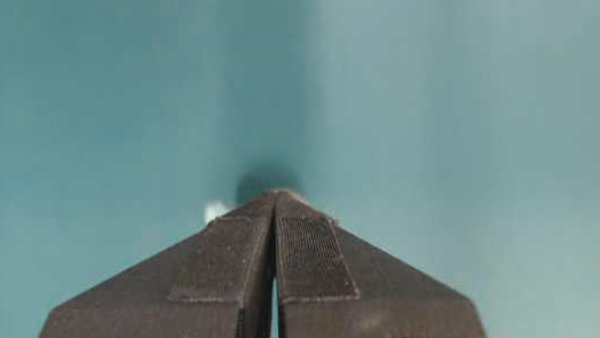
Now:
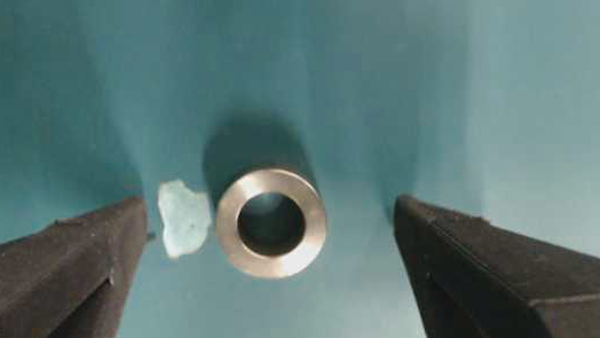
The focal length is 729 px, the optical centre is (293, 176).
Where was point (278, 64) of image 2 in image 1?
[297, 95]
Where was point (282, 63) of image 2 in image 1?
[299, 94]
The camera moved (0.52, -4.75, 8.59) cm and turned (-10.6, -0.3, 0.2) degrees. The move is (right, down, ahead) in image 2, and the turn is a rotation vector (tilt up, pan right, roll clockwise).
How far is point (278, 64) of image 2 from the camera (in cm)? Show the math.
In image 1: (297, 95)
Lens distortion: small
Without the rotation = (297, 95) rotated by (10.6, 0.3, -0.2) degrees = (301, -46)
Parallax in y = -46 - 64 = -110 px
Pixels from centre = -46 - 176 = -222 px
Depth = (focal length * move down - pixels from centre * move ahead) / parallax = (729 * (-4.75) - (-222) * 8.59) / (-110) = (-3462.75 - (-1906.98)) / (-110) = -1555.77 / (-110) = 14.1 cm
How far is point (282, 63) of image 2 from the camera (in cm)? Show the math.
In image 1: (299, 94)
Lens distortion: small
Without the rotation = (299, 94) rotated by (10.6, 0.3, -0.2) degrees = (303, -47)
Parallax in y = -47 - 63 = -110 px
Pixels from centre = -47 - 176 = -223 px
Depth = (focal length * move down - pixels from centre * move ahead) / parallax = (729 * (-4.75) - (-223) * 8.59) / (-110) = (-3462.75 - (-1915.57)) / (-110) = -1547.18 / (-110) = 14.1 cm
